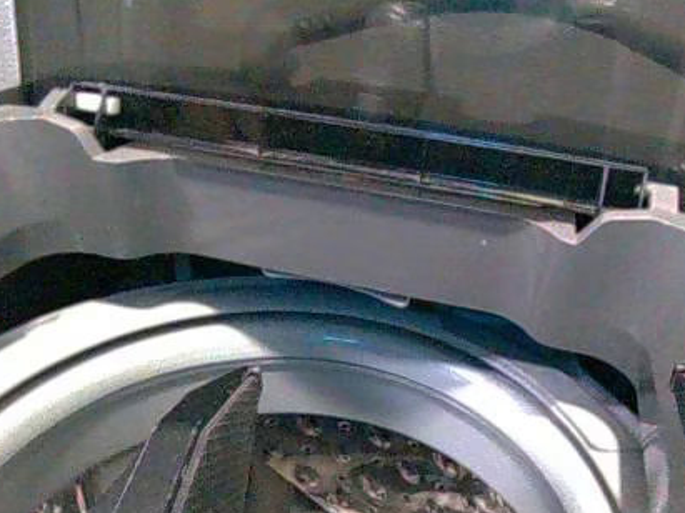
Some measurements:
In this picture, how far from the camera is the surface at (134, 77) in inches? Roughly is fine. 17 inches
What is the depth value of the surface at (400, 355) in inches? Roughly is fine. 19 inches
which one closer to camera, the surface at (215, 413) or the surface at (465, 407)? The surface at (215, 413)
